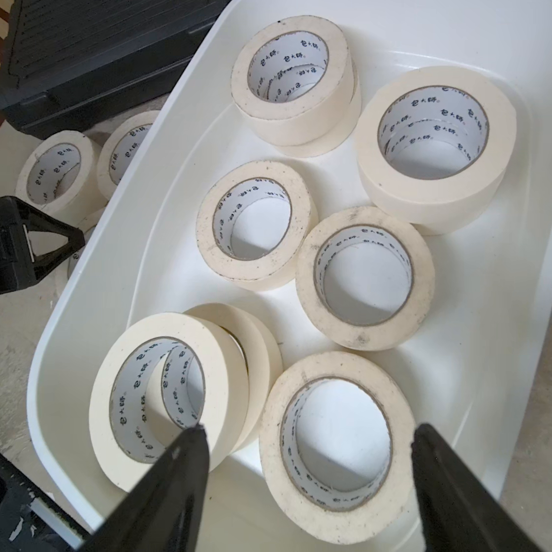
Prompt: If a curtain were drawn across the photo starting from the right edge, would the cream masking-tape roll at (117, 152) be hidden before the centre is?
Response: No

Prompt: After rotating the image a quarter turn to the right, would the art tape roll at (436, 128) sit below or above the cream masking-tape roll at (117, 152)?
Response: Below

